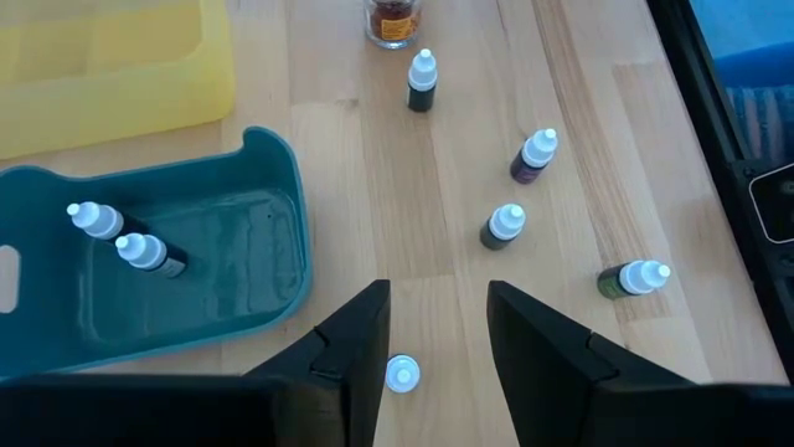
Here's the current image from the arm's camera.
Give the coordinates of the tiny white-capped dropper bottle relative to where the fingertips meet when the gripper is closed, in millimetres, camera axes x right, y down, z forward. [-9, 50, 83]
